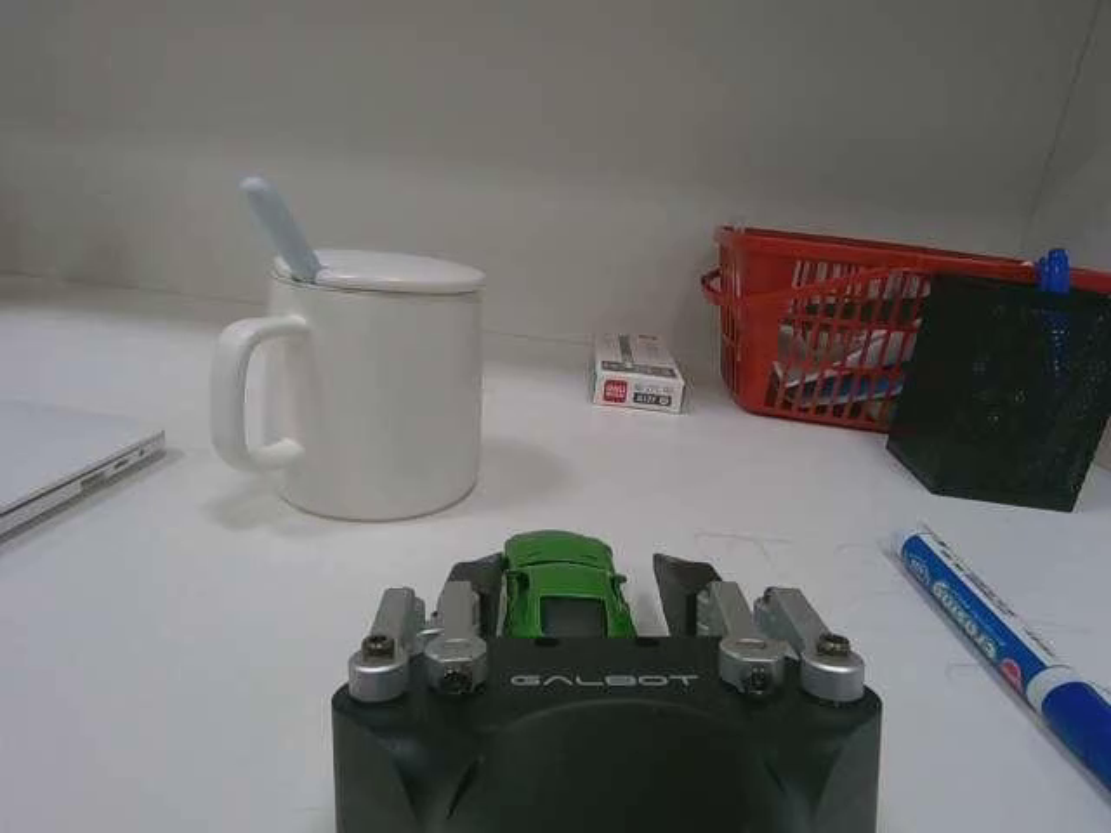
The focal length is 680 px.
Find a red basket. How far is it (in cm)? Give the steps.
Pixel: (818, 332)
Opposite edges: (847, 428), (871, 242)
Size in pixels = √((871 - 847)² + (428 - 242)²) = 188 px
True size ≈ 12.0 cm
Depth = focal length × true size / size in pixels = 680 × 12.0 / 188 = 43.4 cm
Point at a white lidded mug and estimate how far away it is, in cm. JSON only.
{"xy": [368, 384], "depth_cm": 24.7}
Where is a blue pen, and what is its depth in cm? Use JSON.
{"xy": [1000, 646], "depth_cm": 20.5}
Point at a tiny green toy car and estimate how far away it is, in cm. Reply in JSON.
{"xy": [563, 585], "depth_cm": 19.4}
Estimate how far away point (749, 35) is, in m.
0.524
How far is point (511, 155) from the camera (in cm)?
57.5
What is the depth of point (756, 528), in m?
0.292
